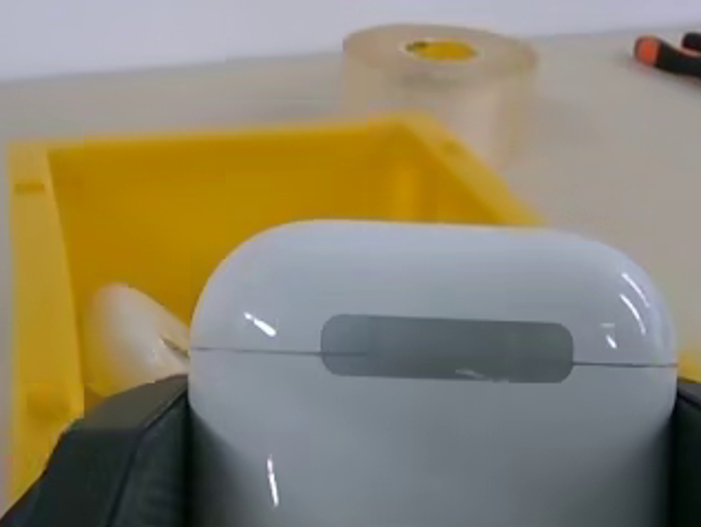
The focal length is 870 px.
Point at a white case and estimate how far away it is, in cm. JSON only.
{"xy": [432, 426], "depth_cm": 8.7}
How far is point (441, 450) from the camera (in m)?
0.09
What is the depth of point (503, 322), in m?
0.09
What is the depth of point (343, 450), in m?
0.09
